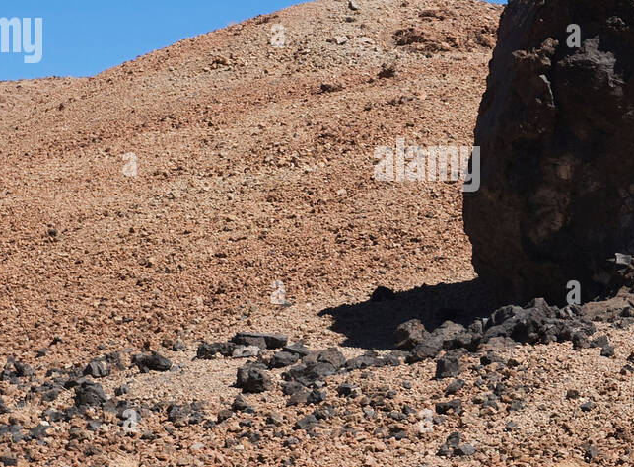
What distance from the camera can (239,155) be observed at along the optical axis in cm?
2121

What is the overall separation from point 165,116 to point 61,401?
12.0 meters

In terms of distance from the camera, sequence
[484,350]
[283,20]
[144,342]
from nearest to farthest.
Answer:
[484,350] → [144,342] → [283,20]

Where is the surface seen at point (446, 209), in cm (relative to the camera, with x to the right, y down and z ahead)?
(188, -34, 1815)

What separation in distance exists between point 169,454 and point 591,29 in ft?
19.2

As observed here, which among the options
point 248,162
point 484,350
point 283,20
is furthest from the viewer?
point 283,20

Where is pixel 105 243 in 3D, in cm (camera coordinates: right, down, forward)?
(-303, 14, 1834)

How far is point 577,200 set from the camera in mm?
12856

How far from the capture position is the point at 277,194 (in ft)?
63.2

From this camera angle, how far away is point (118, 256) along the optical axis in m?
17.8

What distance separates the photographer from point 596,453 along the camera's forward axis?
9.36 meters

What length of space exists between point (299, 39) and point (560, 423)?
1829 centimetres

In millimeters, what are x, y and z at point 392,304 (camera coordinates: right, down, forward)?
(909, 850, 14988)

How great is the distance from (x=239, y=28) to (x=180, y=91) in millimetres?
3834

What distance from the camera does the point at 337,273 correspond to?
16.3 metres

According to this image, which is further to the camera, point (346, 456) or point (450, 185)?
point (450, 185)

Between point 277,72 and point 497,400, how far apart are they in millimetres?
16225

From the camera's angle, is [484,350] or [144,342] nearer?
[484,350]

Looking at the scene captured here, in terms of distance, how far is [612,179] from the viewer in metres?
12.6

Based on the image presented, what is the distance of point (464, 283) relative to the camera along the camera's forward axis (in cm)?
1559

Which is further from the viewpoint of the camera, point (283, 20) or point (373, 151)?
point (283, 20)

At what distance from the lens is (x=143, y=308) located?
1598 centimetres

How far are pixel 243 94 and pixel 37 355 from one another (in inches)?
431
